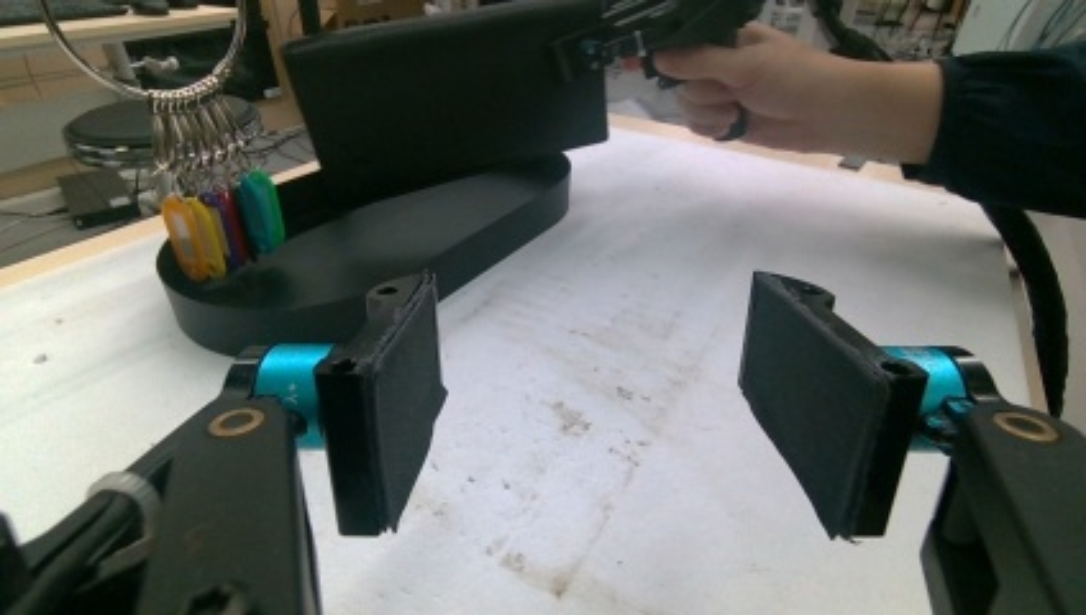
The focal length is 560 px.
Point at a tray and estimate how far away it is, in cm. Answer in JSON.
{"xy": [385, 257], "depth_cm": 35.8}
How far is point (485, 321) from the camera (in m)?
0.302
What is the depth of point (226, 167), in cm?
29.8
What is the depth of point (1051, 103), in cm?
33.0
